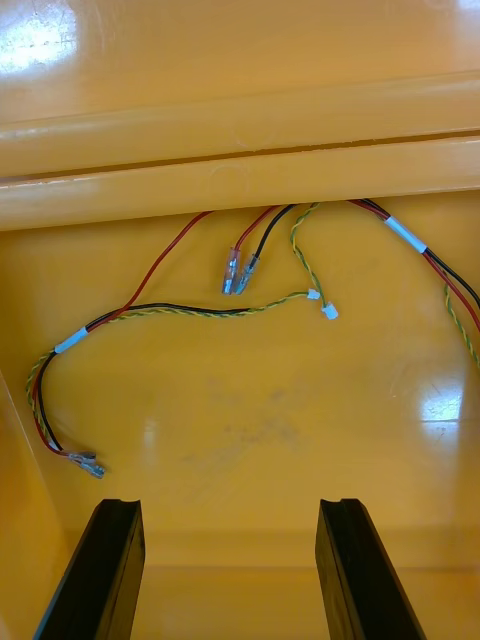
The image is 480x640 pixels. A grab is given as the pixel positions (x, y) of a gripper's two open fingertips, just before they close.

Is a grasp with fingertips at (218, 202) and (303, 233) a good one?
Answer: No

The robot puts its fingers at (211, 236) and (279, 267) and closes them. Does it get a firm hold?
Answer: Yes

